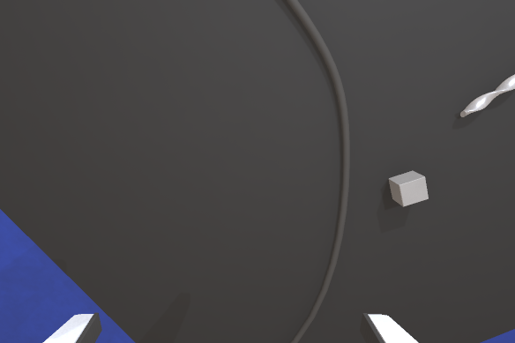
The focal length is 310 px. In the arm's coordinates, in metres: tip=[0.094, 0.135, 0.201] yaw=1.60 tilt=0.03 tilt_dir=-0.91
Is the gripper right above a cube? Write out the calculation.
Cube: at (408, 188)
Going straight down, the gripper lands at: (236, 174)
Offset right in the picture ≈ 0.162 m
Offset up in the picture ≈ -0.008 m
Picture right, in the arm's axes = (cos(yaw), sin(yaw)) = (cos(1.60), sin(1.60)) = (-0.029, 1.000)
Picture up, in the arm's axes = (-sin(yaw), cos(yaw)) = (-1.000, -0.029)
Move = offset right · picture right + offset up · picture up = 0.162 · (-0.029, 1.000) + (-0.008) · (-1.000, -0.029) = (0.003, 0.162) m
New position = tip + move = (0.094, 0.135) + (0.003, 0.162) = (0.097, 0.297) m
Length of the move = √(0.003² + 0.162²) = 0.162 m
Lined up (within 0.02 m)? 0.162 ≥ 0.02, so no
